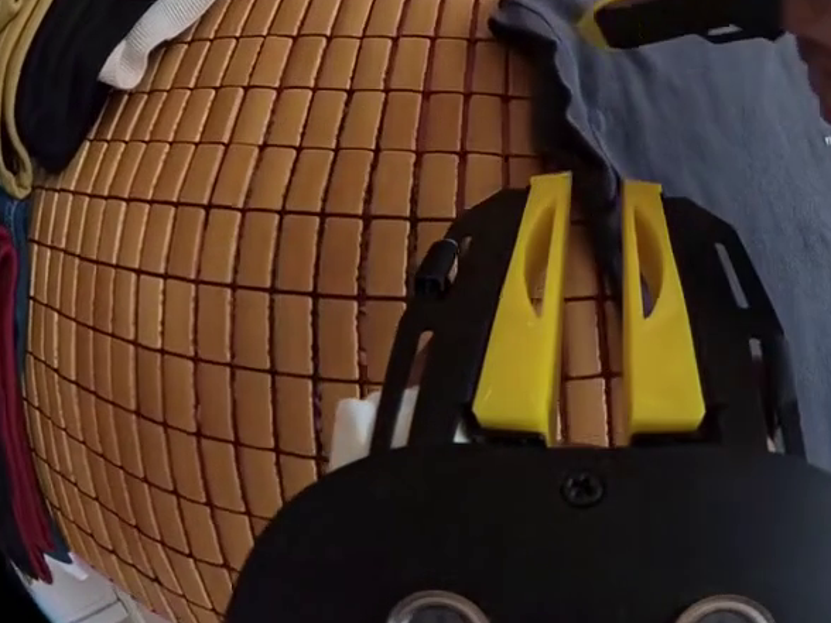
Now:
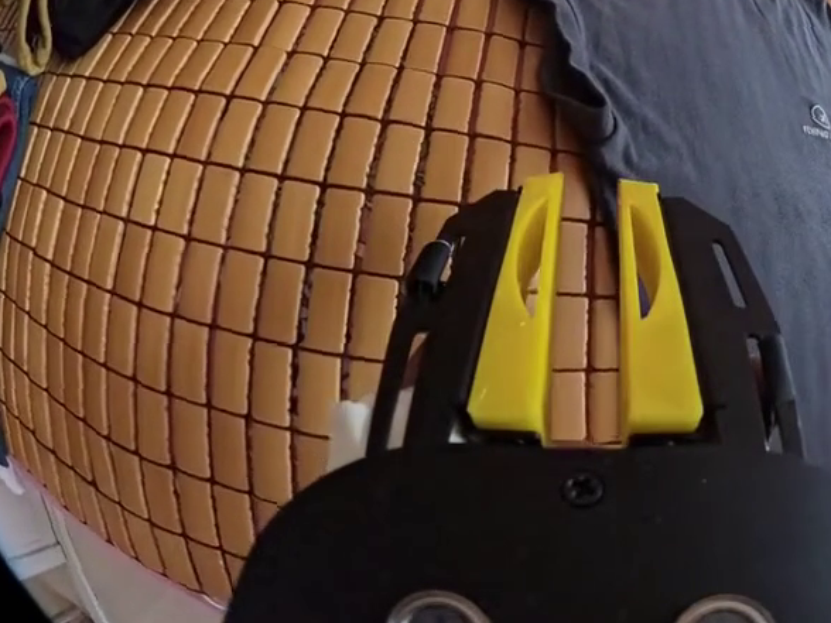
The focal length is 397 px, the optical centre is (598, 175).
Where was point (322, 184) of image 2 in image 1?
[313, 294]
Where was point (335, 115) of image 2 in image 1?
[315, 216]
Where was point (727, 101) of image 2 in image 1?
[741, 125]
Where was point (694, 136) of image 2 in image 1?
[708, 175]
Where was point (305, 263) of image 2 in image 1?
[313, 377]
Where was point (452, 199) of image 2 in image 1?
hidden
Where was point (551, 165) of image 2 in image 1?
hidden
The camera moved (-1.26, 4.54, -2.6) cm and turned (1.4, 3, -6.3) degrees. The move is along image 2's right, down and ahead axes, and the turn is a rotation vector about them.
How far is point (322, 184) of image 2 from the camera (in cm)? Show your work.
In image 1: (313, 294)
Lens distortion: too large to triangulate
Depth by eye ~ 19.3 cm
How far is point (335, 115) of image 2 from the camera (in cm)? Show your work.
In image 1: (315, 216)
Lens distortion: too large to triangulate
Depth by eye ~ 20.9 cm
